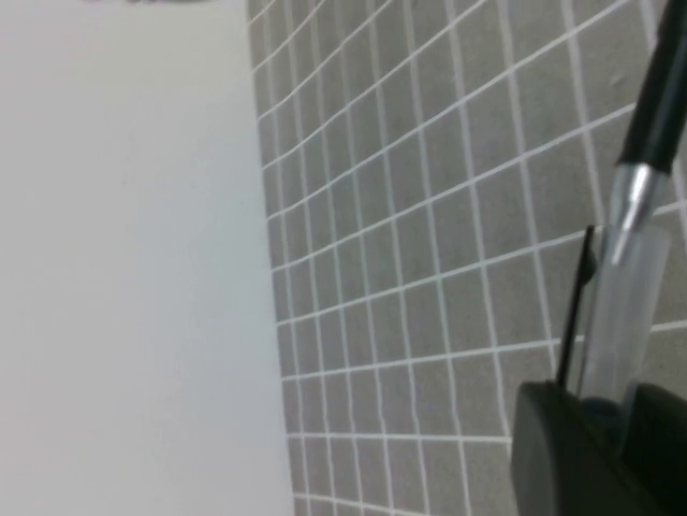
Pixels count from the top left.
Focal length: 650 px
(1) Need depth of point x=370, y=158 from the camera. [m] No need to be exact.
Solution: Approximately 0.38 meters.
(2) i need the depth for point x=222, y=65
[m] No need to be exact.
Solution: Estimated at 0.50 meters.
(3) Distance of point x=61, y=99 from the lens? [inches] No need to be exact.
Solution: The depth is 18 inches.
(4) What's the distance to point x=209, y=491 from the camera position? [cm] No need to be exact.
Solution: Around 41 centimeters.
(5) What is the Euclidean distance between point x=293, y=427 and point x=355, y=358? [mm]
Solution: 91 millimeters or so.
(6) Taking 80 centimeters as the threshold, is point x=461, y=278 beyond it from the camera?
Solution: No.
